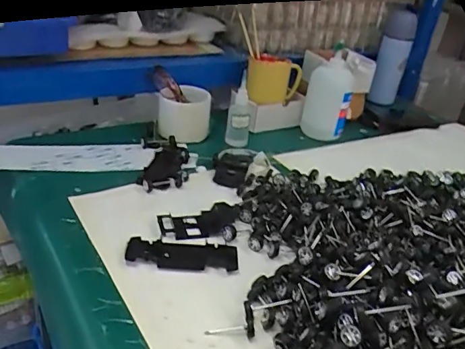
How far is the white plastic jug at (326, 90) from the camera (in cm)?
84.2
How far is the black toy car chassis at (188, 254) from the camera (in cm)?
52.4
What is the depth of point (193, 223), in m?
0.571
